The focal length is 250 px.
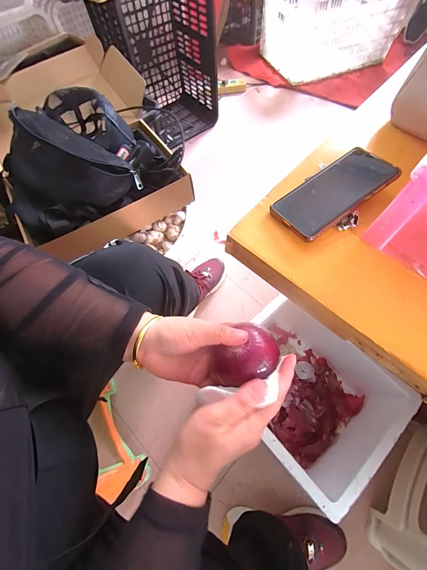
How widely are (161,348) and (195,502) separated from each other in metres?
0.135

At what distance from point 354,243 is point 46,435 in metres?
0.409

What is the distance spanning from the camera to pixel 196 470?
225 mm

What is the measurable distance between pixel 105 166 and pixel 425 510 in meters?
1.014

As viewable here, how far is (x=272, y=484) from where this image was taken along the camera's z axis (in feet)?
1.987

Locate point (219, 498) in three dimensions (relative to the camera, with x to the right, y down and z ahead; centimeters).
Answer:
(1.5, 49.8, 60.1)

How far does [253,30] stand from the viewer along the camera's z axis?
1304 mm

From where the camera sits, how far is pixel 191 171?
41.31 inches

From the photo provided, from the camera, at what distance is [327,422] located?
60.5cm

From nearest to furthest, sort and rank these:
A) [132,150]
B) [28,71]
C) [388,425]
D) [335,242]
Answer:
[335,242], [388,425], [132,150], [28,71]

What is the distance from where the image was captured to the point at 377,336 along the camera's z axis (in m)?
0.262

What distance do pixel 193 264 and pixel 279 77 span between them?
1.148m

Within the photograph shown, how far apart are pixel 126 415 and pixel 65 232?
0.494 metres

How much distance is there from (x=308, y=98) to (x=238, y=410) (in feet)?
4.803

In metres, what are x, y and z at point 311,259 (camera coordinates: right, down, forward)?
(0.122, -0.033, 0.305)

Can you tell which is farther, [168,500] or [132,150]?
[132,150]

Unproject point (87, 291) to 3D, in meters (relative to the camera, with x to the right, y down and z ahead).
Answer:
(-0.141, 0.007, 0.287)

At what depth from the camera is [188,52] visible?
3.245 ft

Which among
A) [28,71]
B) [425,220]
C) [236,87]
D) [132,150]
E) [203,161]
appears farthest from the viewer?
[236,87]

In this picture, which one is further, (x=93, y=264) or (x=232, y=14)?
(x=232, y=14)

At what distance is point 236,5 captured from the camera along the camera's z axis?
1.322 metres

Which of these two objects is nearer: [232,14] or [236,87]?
[236,87]

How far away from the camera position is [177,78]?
3.580ft
